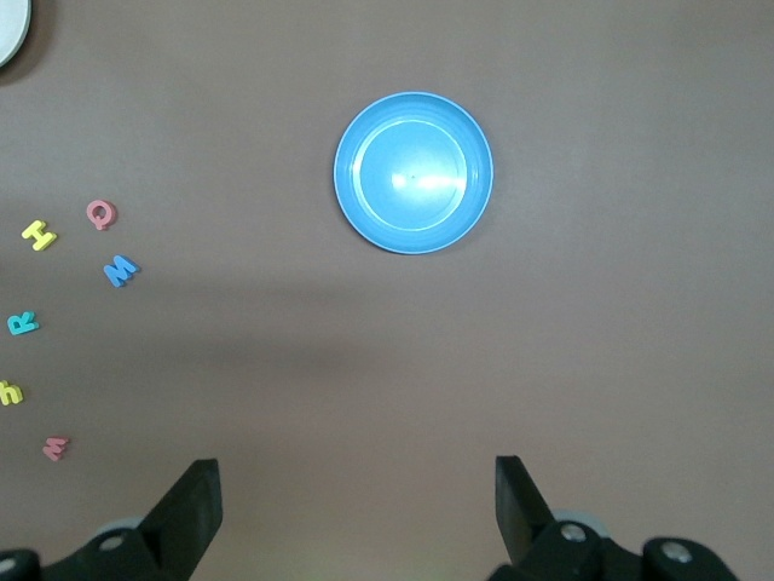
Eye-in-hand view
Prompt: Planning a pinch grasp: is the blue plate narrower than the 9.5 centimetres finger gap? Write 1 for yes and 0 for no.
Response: 0

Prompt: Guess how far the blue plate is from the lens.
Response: The range from the camera to the blue plate is 59.5 centimetres.

